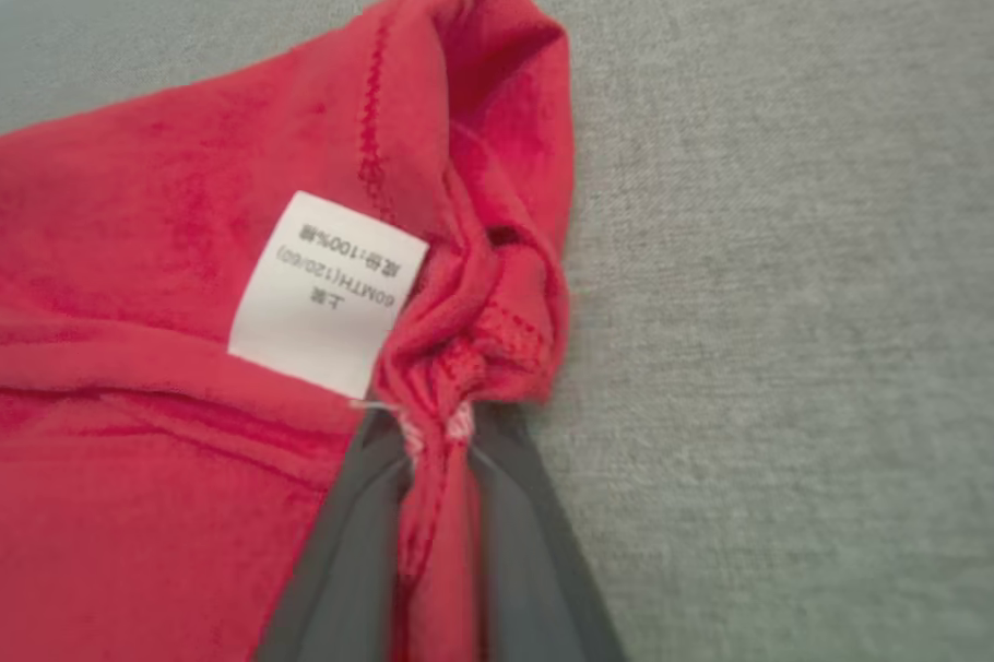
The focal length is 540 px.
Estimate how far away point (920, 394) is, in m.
0.077
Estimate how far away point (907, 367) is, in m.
0.080
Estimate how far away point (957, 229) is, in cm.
8.9
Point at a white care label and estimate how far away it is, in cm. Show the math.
Position in the image: (330, 290)
Endpoints: (292, 375), (360, 213)
Size in the image = sqrt((360 - 292)**2 + (375 - 213)**2) = 176 px
Physical size ~ 3.0 cm
Distance = focal length * physical size / size in the image = 540 * 3.0 / 176 = 9.2 cm
